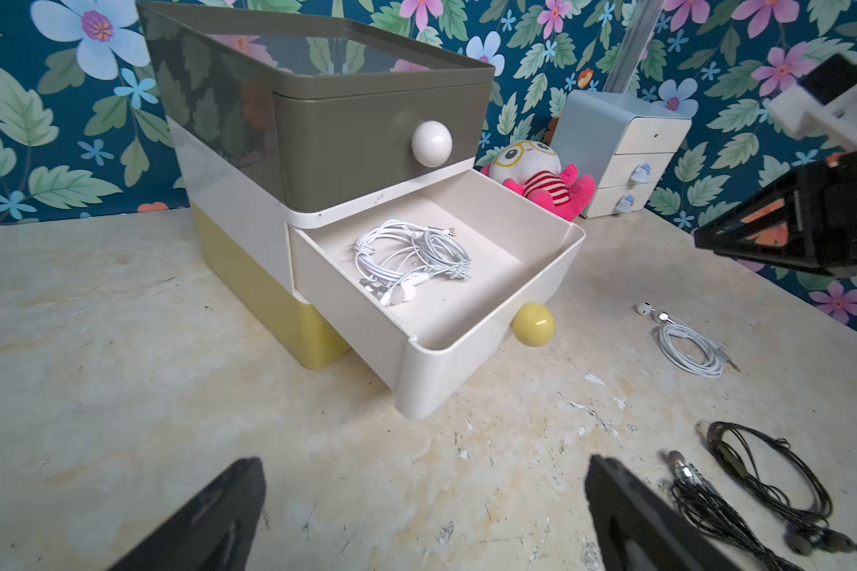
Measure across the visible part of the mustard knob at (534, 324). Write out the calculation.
Physical size ≈ 2.7 cm
Opposite edges: (521, 342), (547, 308)
Size in pixels = √((547 - 521)² + (342 - 308)²) = 43 px
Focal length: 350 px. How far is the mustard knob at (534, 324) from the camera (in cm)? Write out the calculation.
Distance from the camera = focal length × physical size / size in pixels = 350 × 2.7 / 43 = 22.0 cm
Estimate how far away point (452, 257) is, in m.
0.296
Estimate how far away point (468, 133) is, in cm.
28.5
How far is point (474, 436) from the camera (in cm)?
28.3
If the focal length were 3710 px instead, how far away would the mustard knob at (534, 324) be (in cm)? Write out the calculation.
Distance from the camera = focal length × physical size / size in pixels = 3710 × 2.7 / 43 = 233.0 cm
